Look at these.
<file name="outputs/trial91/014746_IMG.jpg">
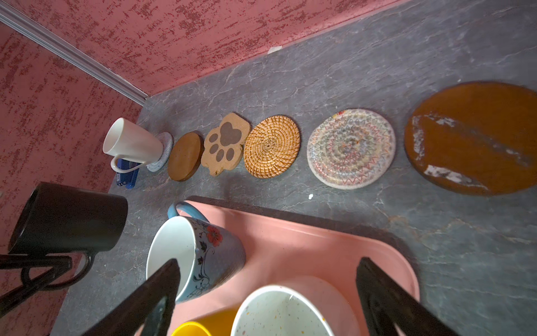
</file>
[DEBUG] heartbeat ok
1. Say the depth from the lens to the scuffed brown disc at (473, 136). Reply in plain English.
18.0 cm from the camera.
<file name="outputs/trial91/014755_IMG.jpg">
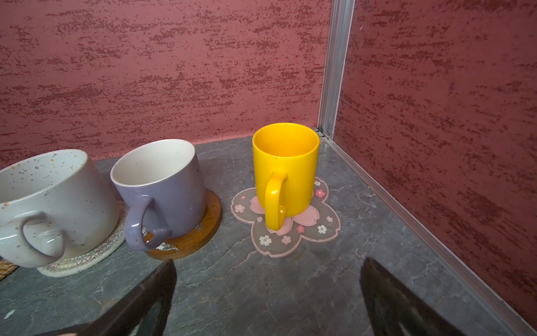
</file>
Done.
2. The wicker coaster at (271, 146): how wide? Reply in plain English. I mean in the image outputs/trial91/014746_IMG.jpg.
Best guess: 10.7 cm.
